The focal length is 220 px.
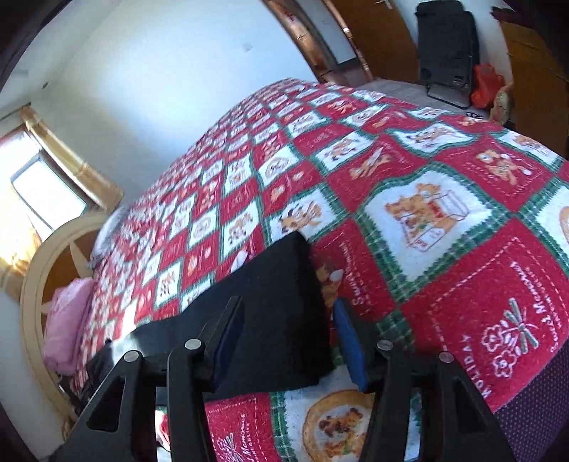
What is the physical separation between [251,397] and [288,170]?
318mm

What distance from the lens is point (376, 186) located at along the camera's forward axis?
0.166 m

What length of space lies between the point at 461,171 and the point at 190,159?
112.0 centimetres

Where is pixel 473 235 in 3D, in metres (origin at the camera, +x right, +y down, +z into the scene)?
(0.103, -0.005, 0.087)

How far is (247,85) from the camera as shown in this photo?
1829 millimetres

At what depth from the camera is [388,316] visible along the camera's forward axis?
0.327 ft

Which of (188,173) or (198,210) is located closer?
(198,210)

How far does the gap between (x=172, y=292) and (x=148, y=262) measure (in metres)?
0.239

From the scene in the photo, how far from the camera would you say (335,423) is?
0.080m

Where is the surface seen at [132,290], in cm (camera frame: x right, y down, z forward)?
(-44.9, 13.2, 50.7)

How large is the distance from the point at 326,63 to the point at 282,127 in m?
3.690

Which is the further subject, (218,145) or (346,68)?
(346,68)

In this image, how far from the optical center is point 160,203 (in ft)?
2.569

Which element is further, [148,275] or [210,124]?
[210,124]

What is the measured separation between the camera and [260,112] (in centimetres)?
74.7

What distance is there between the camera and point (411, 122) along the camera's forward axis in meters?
0.232

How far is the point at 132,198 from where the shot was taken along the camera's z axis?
224.6 cm
